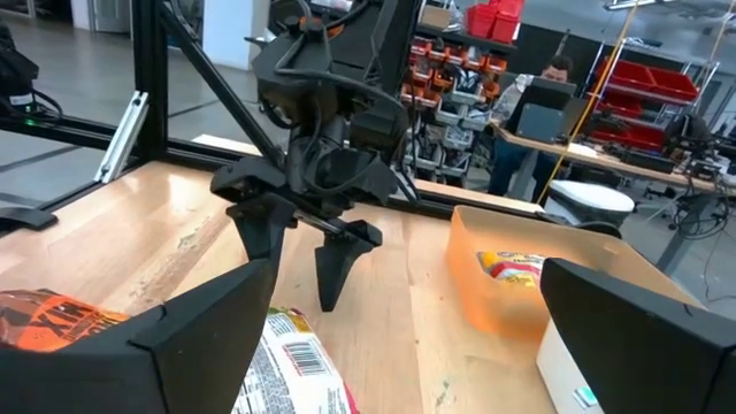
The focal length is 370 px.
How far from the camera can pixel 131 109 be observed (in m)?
0.55

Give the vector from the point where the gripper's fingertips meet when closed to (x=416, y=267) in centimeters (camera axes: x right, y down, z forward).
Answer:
(4.9, 5.7, 36.9)

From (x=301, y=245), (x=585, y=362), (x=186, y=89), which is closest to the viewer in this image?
(x=585, y=362)

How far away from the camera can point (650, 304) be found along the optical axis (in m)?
0.07

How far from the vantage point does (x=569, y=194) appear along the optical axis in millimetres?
1930

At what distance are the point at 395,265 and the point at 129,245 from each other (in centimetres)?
30.2

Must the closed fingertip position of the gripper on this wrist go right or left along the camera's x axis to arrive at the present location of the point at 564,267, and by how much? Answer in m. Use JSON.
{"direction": "right", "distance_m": 0.040}

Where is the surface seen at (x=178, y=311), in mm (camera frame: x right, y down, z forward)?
(-37, 20, 72)

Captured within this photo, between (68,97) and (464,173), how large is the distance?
3.08m

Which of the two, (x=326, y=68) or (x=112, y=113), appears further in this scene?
(x=112, y=113)

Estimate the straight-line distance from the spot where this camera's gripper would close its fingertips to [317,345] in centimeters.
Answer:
20.3

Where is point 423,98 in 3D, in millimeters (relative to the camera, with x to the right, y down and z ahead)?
(308, -636, 2143)

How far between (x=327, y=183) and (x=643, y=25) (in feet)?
17.93

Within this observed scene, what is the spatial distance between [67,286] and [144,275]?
0.06 m

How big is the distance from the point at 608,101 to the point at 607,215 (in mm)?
2427

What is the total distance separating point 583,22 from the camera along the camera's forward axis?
4296 mm

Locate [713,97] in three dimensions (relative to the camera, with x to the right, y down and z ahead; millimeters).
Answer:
(3894, -1265, 4180)

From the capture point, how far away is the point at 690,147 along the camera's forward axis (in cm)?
303.2

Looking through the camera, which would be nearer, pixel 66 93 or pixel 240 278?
pixel 240 278

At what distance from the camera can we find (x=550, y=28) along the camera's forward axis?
4275mm

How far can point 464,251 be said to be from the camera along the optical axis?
0.44 metres

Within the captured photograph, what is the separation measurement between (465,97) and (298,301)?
190.8cm

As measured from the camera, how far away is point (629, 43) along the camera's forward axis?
4.20 m

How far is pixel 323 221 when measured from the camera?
35.6cm

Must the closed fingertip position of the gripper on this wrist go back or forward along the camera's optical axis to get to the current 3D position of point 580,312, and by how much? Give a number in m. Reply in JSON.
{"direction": "back", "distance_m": 0.019}

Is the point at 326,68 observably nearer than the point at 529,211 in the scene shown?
Yes

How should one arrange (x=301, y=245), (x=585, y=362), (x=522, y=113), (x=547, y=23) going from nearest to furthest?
(x=585, y=362) < (x=301, y=245) < (x=522, y=113) < (x=547, y=23)
